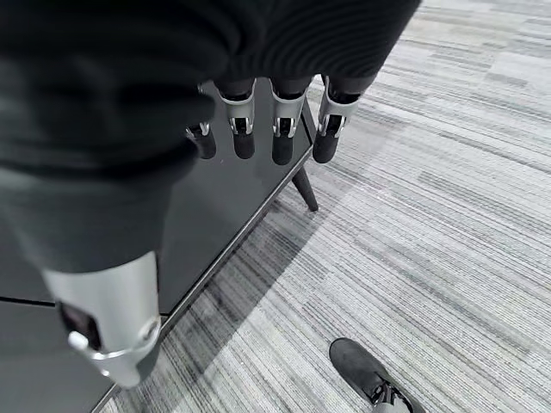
Prompt: Please tell me the depth of the point at (x=361, y=337) as seen from the camera.
[1] 87.8 centimeters
[2] 146.5 centimeters
[3] 52.6 centimeters
Response: 3

Prompt: What is the true 3D distance from the point at (x=257, y=31) to the point at (x=505, y=180)?
[1] 20.1 centimeters
[2] 128.6 centimeters
[3] 37.3 centimeters
[4] 69.3 centimeters
Response: 4

Prompt: Estimate how far from the lens the point at (x=257, y=31) is.
[1] 3.1 centimeters
[2] 6.7 centimeters
Response: 2

Prompt: Less than 34 centimeters from the camera: is that where the point at (x=200, y=359) is?
[1] Yes
[2] No
Response: 2

Prompt: How far is the point at (x=502, y=185) from me, looking through this camera?
[1] 27.2 centimeters
[2] 54.9 centimeters
[3] 77.9 centimeters
[4] 38.6 centimeters
Response: 2

Prompt: What's the distance to the point at (x=122, y=214) from the camera position?
[1] 4.1 centimeters
[2] 2.6 centimeters
[3] 6.6 centimeters
Response: 3

Prompt: How far off is the point at (x=505, y=180) from whoever took this picture?
[1] 31.2 centimeters
[2] 96.8 centimeters
[3] 55.0 centimeters
Response: 3

